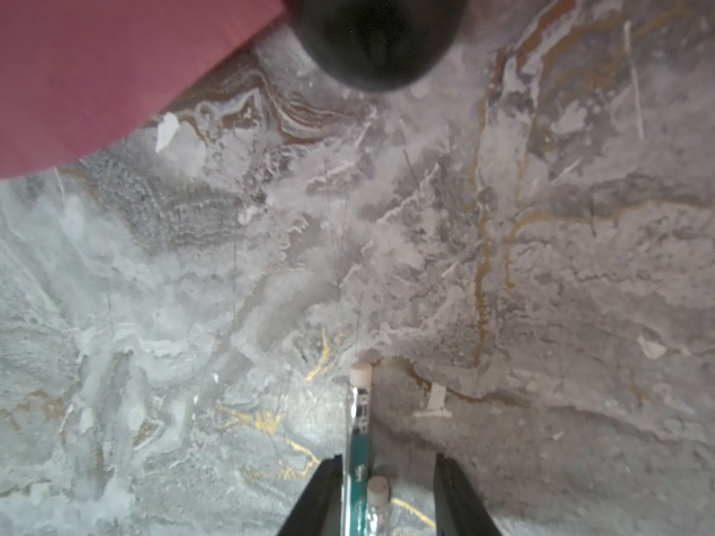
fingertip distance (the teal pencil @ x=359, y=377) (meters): 0.03
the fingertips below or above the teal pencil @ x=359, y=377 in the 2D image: below
